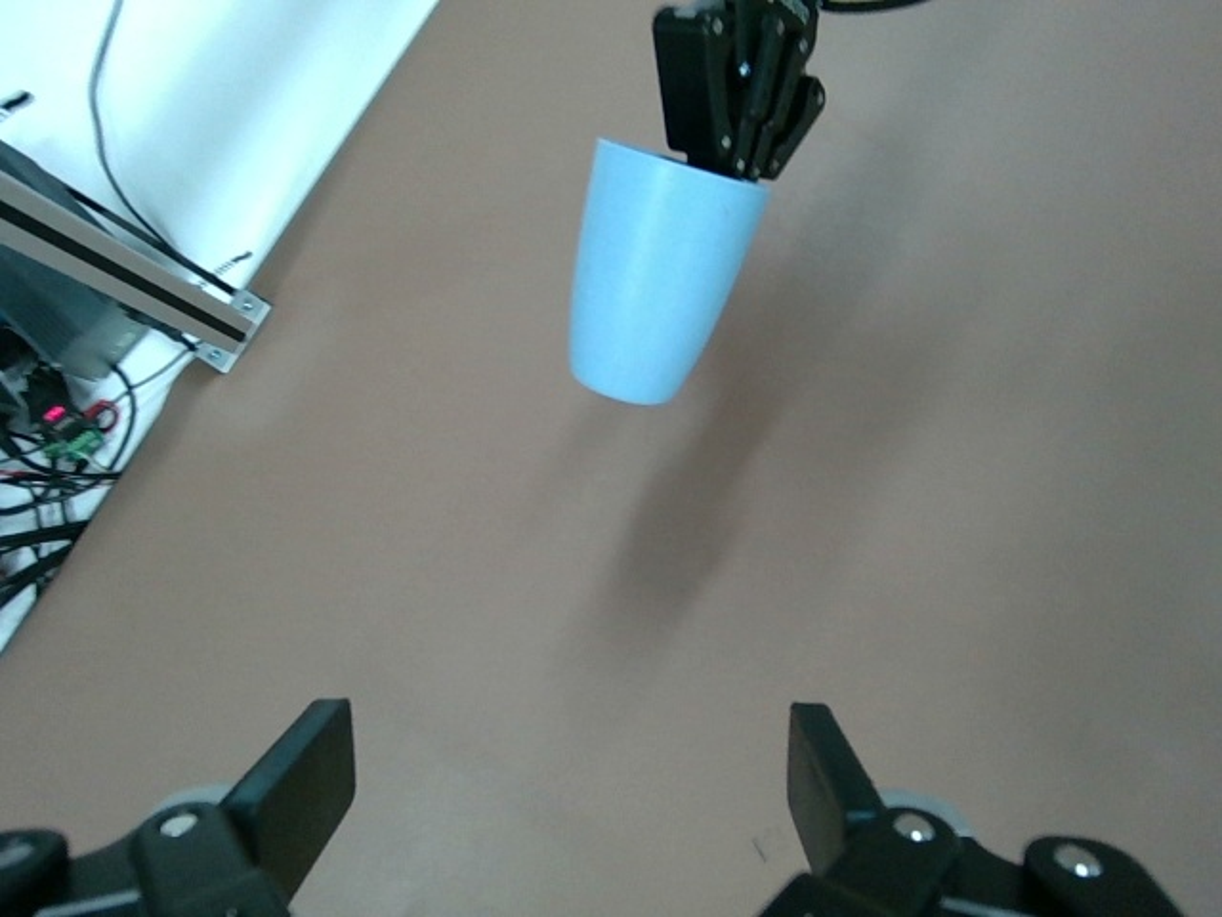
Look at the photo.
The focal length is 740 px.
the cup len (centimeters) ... 11
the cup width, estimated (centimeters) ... 7
